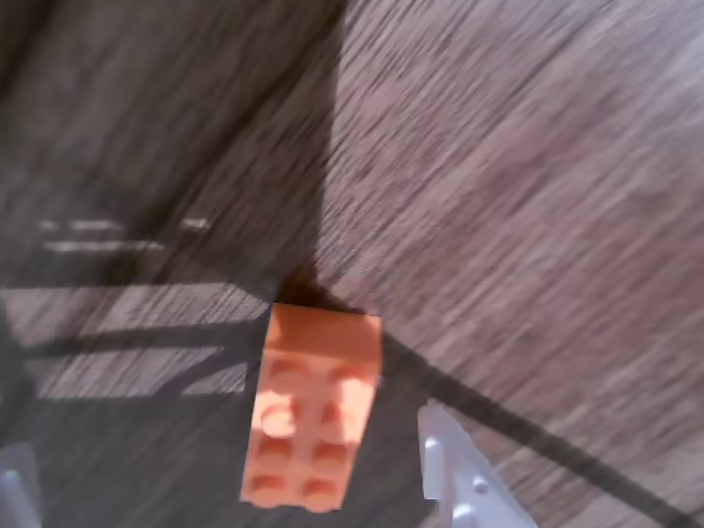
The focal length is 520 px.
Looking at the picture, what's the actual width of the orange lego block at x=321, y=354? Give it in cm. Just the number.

1.7

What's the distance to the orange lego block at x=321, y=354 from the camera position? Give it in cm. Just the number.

8.0

